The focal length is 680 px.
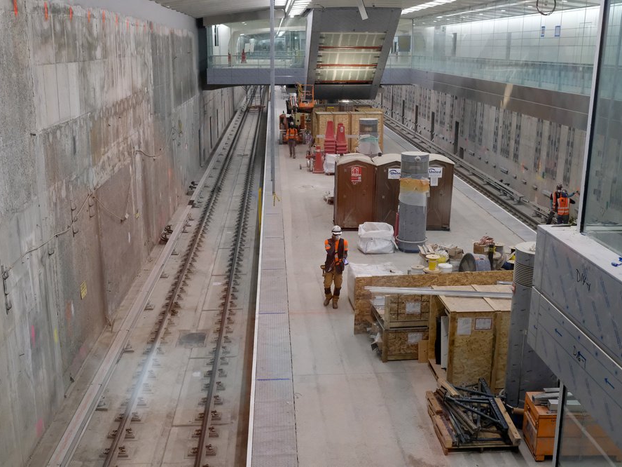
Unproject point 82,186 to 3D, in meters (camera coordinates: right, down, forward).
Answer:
(-3.85, -0.79, 11.43)

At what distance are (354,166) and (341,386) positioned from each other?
25.7 ft

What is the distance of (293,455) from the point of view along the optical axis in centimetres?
726

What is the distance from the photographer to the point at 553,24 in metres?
21.9

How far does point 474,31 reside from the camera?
1224 inches

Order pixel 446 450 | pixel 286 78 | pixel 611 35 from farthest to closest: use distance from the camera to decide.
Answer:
1. pixel 286 78
2. pixel 446 450
3. pixel 611 35

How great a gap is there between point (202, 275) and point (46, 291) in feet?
24.0

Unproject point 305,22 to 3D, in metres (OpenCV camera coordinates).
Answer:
(-0.26, -10.20, 33.00)

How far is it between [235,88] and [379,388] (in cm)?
5074

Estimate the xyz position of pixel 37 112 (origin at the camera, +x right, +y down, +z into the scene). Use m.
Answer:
(-3.75, -1.66, 9.30)

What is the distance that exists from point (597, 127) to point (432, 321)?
14.1 ft

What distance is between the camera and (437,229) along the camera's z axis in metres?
16.1

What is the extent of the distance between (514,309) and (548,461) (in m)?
1.68

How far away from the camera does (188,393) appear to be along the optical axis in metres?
11.1

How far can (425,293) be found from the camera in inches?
367

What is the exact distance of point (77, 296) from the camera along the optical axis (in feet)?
36.7

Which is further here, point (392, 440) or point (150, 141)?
point (150, 141)

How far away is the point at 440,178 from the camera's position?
51.6 ft

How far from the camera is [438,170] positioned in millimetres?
15451

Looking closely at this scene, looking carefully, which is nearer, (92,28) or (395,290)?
(395,290)

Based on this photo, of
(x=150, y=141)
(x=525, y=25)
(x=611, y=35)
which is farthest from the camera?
(x=525, y=25)

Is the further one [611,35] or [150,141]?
[150,141]

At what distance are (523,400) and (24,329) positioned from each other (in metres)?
6.26
